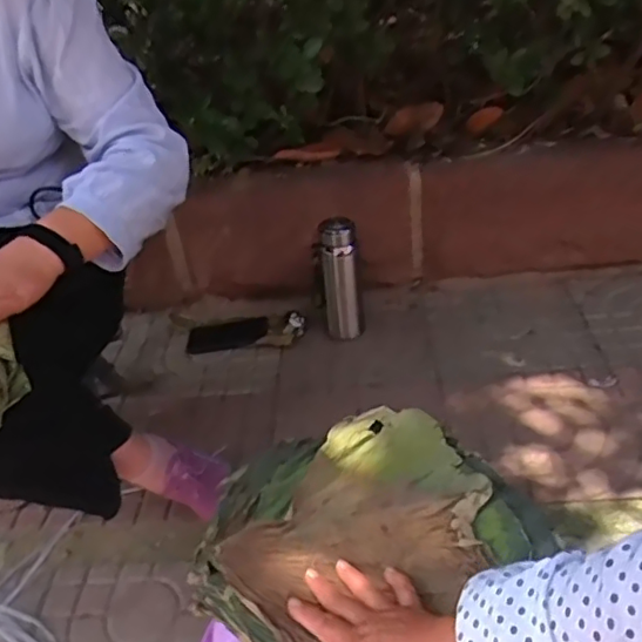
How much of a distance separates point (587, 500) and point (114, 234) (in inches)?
28.96

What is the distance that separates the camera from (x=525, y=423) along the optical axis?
1.103 meters

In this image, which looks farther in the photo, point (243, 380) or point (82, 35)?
point (243, 380)

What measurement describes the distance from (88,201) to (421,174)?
73.9 centimetres

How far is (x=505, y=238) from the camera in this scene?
4.479 ft

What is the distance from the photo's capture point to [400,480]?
736 mm

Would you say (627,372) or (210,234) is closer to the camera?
(627,372)

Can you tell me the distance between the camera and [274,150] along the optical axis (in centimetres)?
142.6

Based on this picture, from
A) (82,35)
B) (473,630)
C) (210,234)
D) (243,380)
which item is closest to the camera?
(473,630)

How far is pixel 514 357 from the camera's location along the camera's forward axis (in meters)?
1.234

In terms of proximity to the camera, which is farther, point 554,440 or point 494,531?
point 554,440

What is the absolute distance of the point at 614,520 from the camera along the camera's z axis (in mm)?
929

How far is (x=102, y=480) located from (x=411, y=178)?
2.768 ft

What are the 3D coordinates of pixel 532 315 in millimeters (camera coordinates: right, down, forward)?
(411, -11, 1312)

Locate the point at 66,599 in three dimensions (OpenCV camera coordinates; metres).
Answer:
(-0.354, 0.387, 0.919)

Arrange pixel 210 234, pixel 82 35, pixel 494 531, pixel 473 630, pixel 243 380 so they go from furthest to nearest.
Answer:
1. pixel 210 234
2. pixel 243 380
3. pixel 82 35
4. pixel 494 531
5. pixel 473 630

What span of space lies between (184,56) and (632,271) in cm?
97.7

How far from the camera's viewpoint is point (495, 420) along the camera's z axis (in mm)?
1096

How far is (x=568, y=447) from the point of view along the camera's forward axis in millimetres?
1042

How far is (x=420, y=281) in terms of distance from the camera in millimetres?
1454

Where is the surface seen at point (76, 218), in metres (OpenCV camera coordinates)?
(-0.274, -0.114, 0.754)

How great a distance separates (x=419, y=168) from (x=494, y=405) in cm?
48.3

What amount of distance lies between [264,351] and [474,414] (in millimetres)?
449
